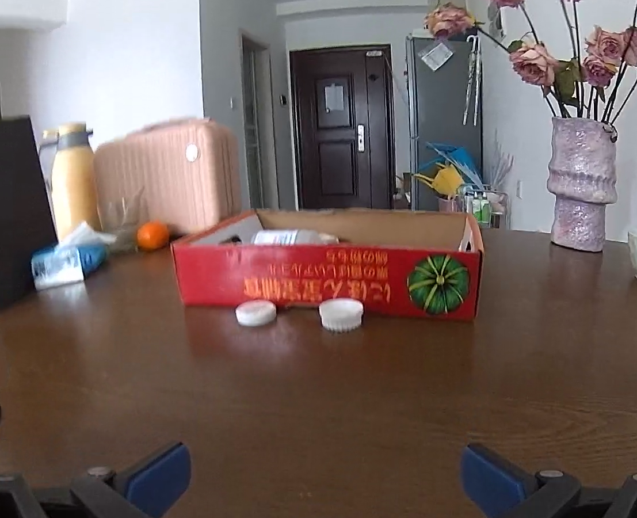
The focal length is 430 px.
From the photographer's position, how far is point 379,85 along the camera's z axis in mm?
4641

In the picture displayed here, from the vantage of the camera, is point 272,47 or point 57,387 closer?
point 57,387

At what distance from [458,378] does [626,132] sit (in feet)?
2.897

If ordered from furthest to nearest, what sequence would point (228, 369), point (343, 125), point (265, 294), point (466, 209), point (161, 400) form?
point (343, 125), point (466, 209), point (265, 294), point (228, 369), point (161, 400)

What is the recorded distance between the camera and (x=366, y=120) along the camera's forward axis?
4.787 m

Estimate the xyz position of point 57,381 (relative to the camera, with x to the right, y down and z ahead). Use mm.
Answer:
(-231, 96, 315)

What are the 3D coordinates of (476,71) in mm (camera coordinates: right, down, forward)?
(1137, -1451, 2825)

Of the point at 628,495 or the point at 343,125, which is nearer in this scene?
the point at 628,495

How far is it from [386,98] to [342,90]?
0.512 metres

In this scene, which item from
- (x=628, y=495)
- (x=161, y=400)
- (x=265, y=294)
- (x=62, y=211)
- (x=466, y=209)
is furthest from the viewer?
(x=466, y=209)

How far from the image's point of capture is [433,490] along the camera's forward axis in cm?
18.7

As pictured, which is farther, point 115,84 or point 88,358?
point 115,84

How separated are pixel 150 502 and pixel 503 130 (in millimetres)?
2591

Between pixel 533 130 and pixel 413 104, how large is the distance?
1.511 meters

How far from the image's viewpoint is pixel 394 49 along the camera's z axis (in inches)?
175.96

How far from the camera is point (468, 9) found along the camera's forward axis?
306.9 centimetres

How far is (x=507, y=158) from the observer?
218.4 cm

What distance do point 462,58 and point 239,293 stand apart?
308.3cm

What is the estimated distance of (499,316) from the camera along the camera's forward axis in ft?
1.291

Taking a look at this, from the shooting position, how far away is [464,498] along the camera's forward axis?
0.179 meters

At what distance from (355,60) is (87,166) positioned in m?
4.378

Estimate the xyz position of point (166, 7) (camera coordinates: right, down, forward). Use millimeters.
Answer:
(-1124, -1963, 2693)

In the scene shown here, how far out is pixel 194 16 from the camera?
268.4cm
